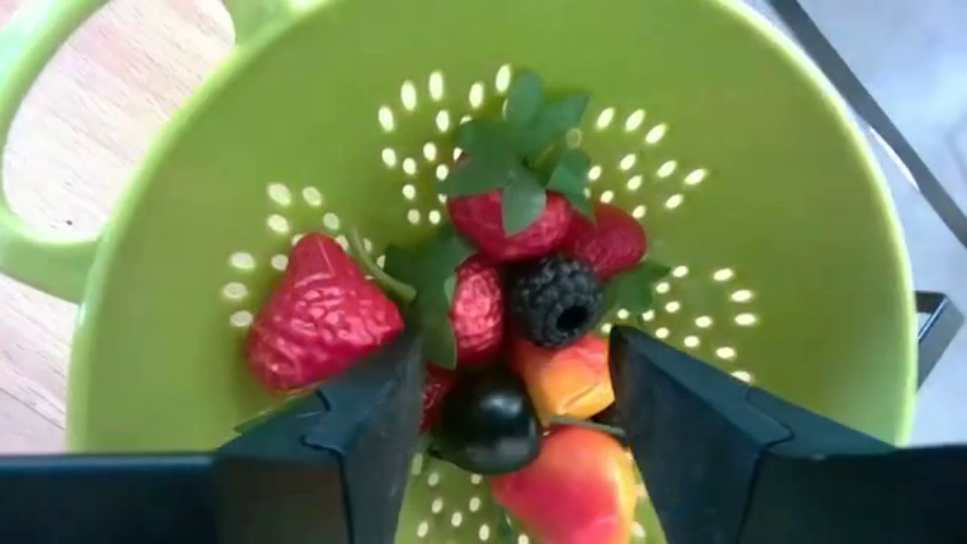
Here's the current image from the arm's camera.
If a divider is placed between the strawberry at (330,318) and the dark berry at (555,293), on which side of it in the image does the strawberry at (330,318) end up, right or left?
left
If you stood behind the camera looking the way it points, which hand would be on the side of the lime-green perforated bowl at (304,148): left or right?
left
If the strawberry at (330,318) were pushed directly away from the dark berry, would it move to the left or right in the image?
left
